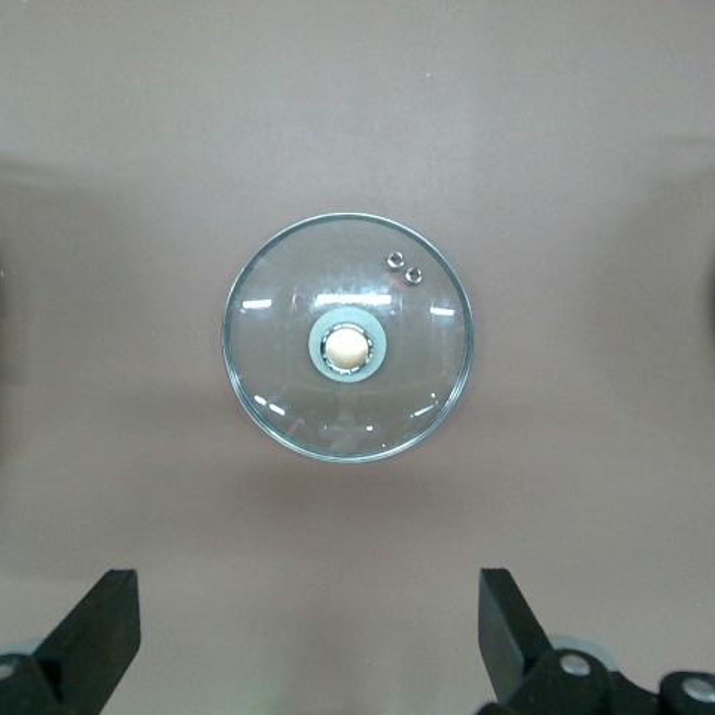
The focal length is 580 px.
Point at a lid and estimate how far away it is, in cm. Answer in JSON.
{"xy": [347, 321], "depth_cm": 52.1}
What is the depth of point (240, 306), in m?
0.55
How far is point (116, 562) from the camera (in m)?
0.59
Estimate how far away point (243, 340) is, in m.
0.56
